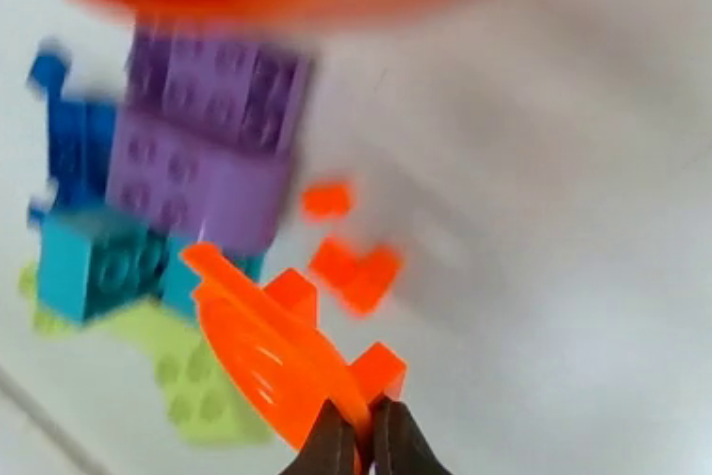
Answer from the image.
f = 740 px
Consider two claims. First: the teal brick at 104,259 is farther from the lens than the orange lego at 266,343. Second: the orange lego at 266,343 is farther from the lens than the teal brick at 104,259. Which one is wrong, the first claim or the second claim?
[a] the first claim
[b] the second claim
[b] the second claim
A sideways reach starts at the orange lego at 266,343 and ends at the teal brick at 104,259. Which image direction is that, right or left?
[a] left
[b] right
[a] left
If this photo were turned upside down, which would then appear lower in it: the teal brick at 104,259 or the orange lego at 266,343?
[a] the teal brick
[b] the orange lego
[a] the teal brick
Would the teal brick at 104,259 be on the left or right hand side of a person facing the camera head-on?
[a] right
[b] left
[a] right
